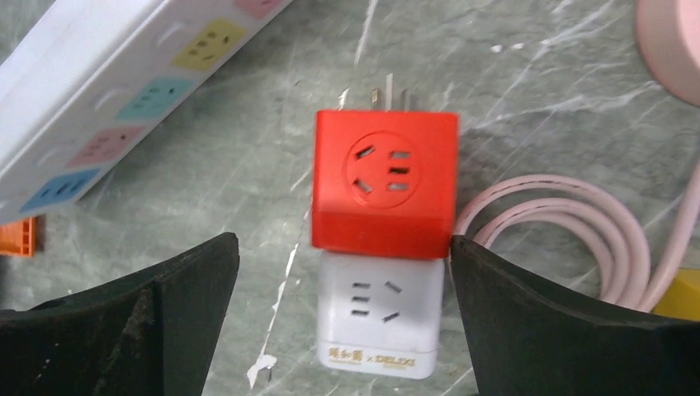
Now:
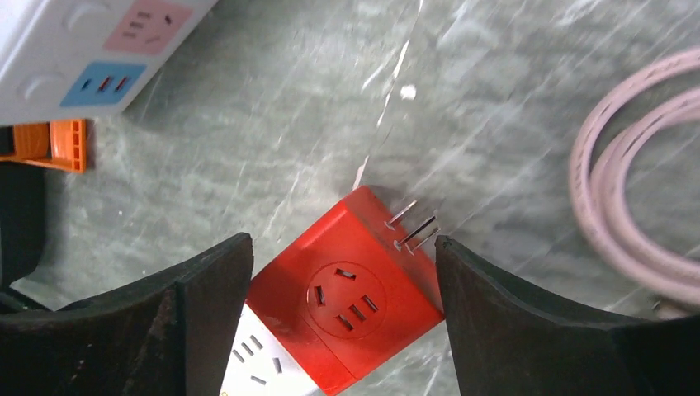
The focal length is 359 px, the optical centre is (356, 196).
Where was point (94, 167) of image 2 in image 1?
[43, 250]
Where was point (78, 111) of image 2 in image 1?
[34, 212]
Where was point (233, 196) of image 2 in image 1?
hidden
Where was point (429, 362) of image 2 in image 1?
out of view
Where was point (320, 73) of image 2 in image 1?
[256, 177]
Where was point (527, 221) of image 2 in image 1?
hidden
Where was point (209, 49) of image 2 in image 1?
[158, 153]
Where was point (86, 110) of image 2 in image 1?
[41, 210]
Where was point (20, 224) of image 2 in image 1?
out of view
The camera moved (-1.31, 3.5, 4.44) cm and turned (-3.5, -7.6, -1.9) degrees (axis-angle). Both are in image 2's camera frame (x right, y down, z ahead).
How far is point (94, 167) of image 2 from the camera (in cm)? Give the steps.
Match in image 1: (43, 250)
Lens distortion: small
Corrected for the turn = (43, 250) rotated by (3.5, 7.6, 1.9) degrees = (119, 215)
Shift in y = 215 - 167 = 48 px
Pixels from centre = 215 - 196 = 19 px
Depth = (focal length * move down - pixels from centre * move ahead) / shift = (359 * 3.5 - 19 * 4.44) / 48 = (1256.5 - 84.36) / 48 = 1172.14 / 48 = 24.4 cm
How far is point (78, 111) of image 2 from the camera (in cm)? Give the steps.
Match in image 1: (34, 212)
Lens distortion: small
Corrected for the turn = (34, 212) rotated by (3.5, 7.6, 1.9) degrees = (111, 181)
Shift in y = 181 - 111 = 70 px
Pixels from centre = 181 - 196 = -15 px
Depth = (focal length * move down - pixels from centre * move ahead) / shift = (359 * 3.5 - (-15) * 4.44) / 70 = (1256.5 - (-66.6)) / 70 = 1323.1 / 70 = 18.9 cm
